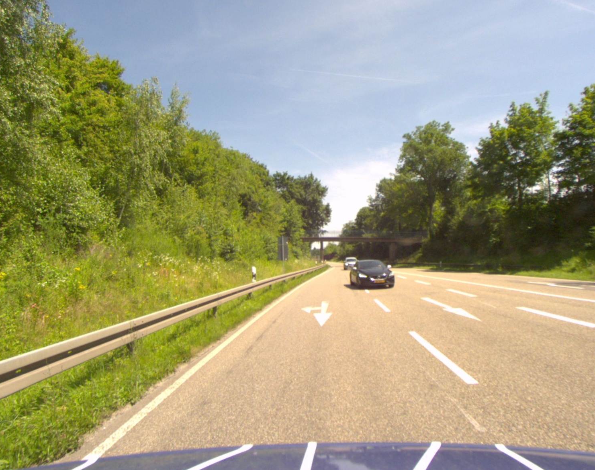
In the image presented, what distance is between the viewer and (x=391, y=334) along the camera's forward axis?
765cm

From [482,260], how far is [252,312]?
113 ft

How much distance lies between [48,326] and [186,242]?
1484 cm

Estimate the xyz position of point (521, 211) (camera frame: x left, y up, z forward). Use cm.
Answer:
(-2063, 212, 3294)

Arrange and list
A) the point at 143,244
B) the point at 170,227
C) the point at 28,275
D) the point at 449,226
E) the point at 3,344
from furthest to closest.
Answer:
1. the point at 449,226
2. the point at 170,227
3. the point at 143,244
4. the point at 28,275
5. the point at 3,344

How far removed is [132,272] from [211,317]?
5396mm

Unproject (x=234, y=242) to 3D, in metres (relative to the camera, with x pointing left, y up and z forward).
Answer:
(4.59, -0.59, 27.55)

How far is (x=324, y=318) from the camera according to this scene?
10007 mm

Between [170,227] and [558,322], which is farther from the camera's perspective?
[170,227]

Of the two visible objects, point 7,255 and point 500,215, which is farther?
point 500,215

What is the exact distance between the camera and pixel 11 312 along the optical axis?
743 cm

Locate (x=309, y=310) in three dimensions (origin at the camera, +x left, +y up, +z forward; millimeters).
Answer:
(-398, -2456, 11616)

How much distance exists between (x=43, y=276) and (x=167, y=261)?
6.72m

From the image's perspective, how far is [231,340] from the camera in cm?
777

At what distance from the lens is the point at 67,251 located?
41.0ft

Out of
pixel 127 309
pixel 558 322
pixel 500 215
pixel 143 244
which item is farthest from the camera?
pixel 500 215

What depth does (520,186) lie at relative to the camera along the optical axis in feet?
112

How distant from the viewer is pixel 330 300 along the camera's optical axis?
46.7 feet

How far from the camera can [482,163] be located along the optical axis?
36.5m

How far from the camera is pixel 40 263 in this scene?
1101 centimetres

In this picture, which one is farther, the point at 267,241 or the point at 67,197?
the point at 267,241

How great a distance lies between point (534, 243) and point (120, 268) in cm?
3213

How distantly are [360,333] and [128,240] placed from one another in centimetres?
1262
